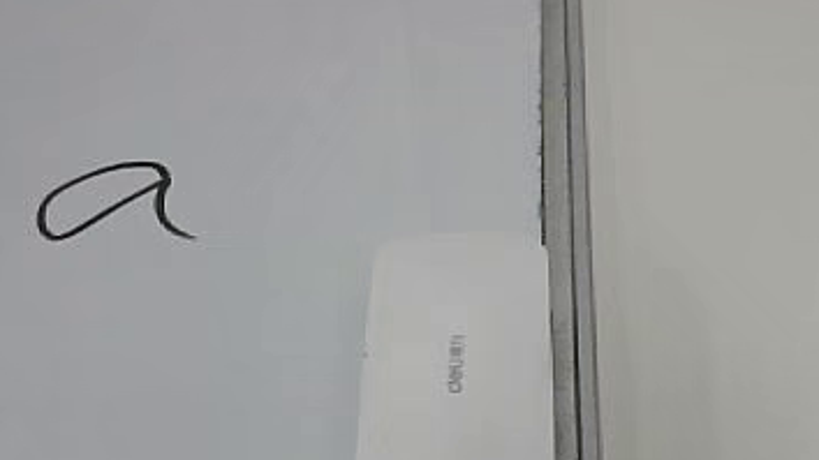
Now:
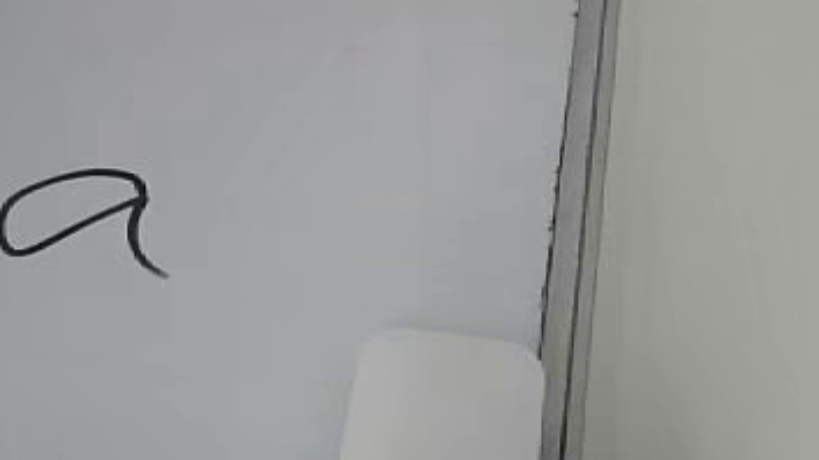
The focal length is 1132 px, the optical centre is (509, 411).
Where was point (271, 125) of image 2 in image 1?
[275, 108]
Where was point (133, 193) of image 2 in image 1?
[156, 177]
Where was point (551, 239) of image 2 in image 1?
[541, 161]
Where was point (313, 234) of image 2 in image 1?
[322, 187]
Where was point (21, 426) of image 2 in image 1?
[73, 373]
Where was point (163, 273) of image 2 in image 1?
[190, 237]
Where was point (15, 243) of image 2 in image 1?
[54, 230]
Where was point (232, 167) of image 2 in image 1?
[243, 145]
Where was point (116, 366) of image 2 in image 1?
[155, 314]
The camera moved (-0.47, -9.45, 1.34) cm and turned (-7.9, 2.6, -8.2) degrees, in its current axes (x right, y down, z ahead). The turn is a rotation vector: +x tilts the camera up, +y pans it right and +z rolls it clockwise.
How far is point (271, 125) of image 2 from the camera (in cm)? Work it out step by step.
Match in image 1: (275, 108)
Lens distortion: small
With the camera's turn undone = (275, 108) rotated by (7.9, -2.6, 8.2) degrees = (268, -107)
Shift in y = -107 − 125 = -232 px
Pixels from centre = -107 − 411 = -518 px
Depth = (focal length × move down − pixels from centre × move ahead) ÷ shift = (1132 × (-9.45) − (-518) × 1.34) ÷ (-232) = (-10697.4 − (-694.12)) ÷ (-232) = -10003.28 ÷ (-232) = 43.1 cm
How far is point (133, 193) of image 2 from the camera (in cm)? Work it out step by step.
Match in image 1: (156, 177)
Lens distortion: small
With the camera's turn undone = (156, 177) rotated by (7.9, -2.6, 8.2) degrees = (133, -52)
Shift in y = -52 − 193 = -245 px
Pixels from centre = -52 − 411 = -463 px
Depth = (focal length × move down − pixels from centre × move ahead) ÷ shift = (1132 × (-9.45) − (-463) × 1.34) ÷ (-245) = (-10697.4 − (-620.42)) ÷ (-245) = -10076.98 ÷ (-245) = 41.1 cm
